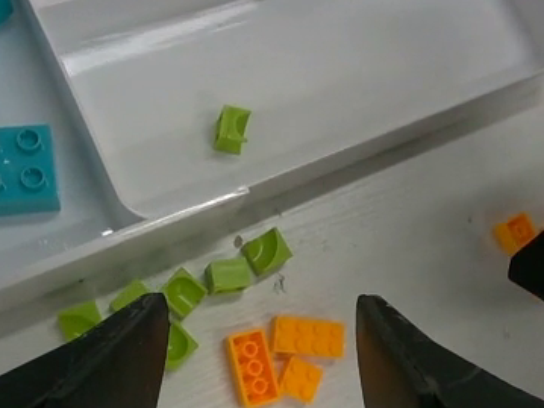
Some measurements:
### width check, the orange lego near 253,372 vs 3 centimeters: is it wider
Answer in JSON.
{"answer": false}

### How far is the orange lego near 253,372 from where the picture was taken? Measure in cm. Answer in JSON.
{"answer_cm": 25.4}

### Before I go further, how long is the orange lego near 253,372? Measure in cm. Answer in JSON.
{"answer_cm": 3.2}

